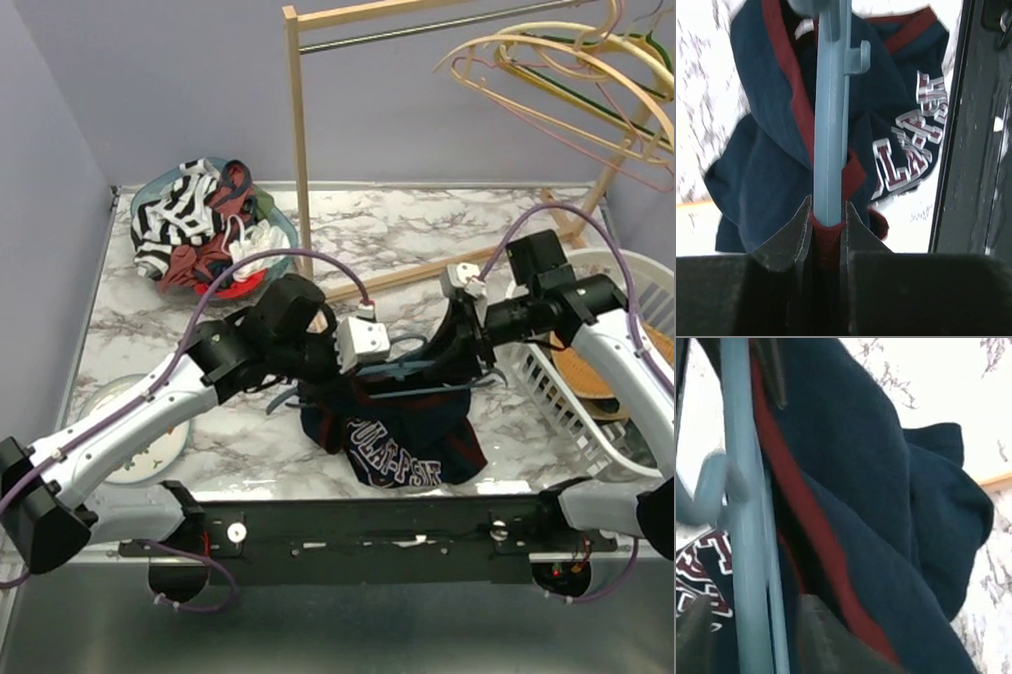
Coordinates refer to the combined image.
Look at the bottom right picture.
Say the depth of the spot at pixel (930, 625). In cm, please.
24.7

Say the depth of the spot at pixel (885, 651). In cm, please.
22.0

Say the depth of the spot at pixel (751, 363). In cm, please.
18.0

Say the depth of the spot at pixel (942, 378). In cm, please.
45.3

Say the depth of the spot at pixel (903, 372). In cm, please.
45.8

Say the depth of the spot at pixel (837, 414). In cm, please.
24.2

